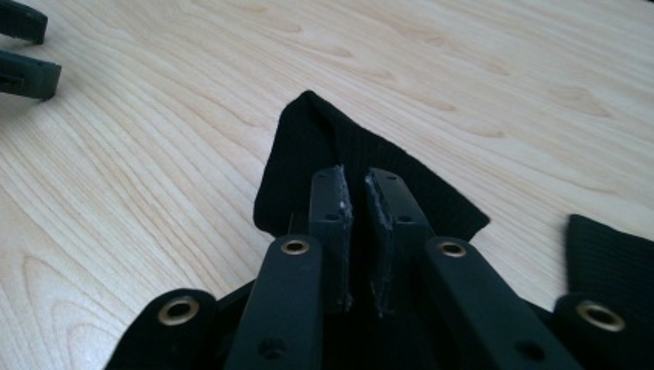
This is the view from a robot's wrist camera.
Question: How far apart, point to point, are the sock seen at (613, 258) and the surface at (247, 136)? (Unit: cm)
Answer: 19.4

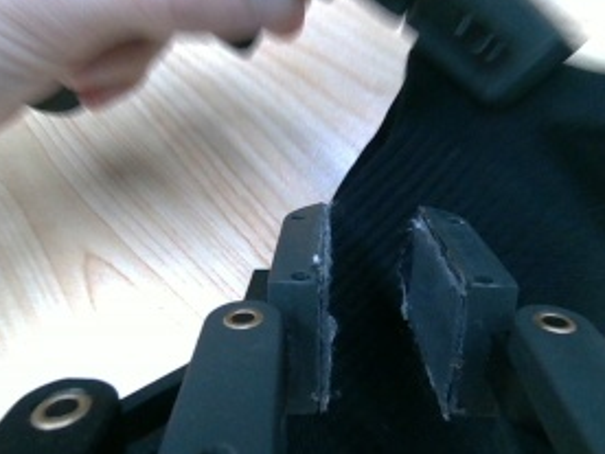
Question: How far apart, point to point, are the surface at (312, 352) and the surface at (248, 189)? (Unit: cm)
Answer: 11.1

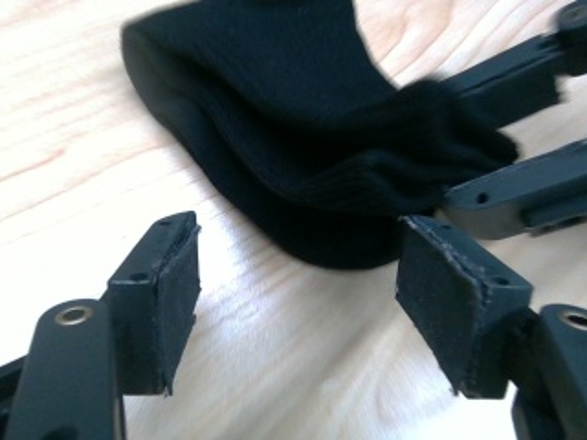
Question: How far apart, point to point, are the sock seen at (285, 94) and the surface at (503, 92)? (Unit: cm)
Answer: 6.0

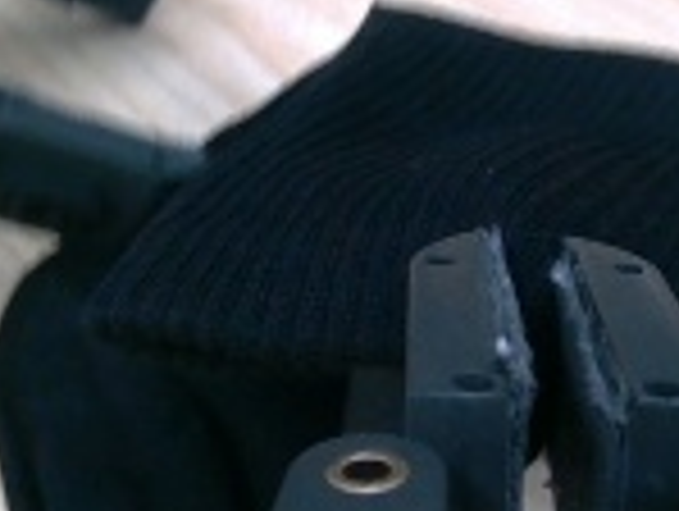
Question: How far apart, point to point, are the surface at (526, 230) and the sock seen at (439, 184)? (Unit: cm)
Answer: 1.7

